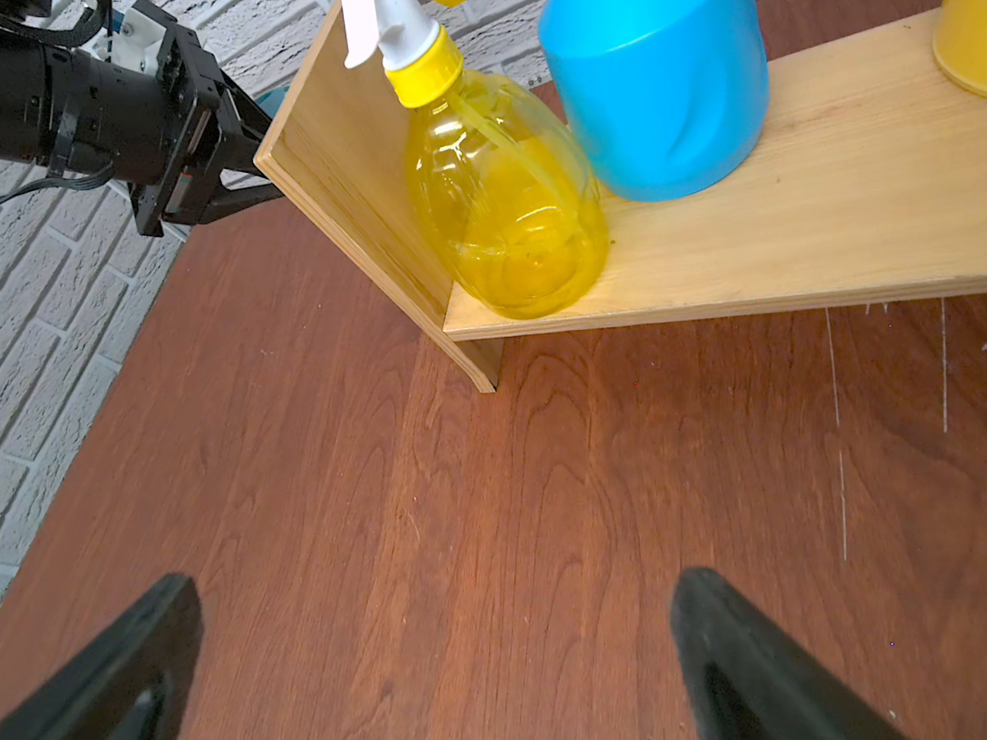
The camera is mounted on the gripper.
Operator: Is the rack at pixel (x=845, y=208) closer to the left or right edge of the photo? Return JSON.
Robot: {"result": "right"}
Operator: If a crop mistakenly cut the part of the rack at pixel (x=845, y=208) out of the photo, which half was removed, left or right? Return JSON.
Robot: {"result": "right"}
